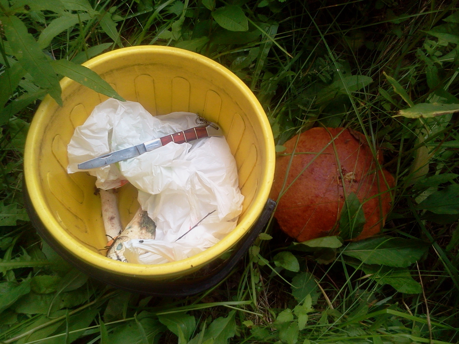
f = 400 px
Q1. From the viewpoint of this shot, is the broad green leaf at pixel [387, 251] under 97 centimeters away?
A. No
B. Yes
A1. B.

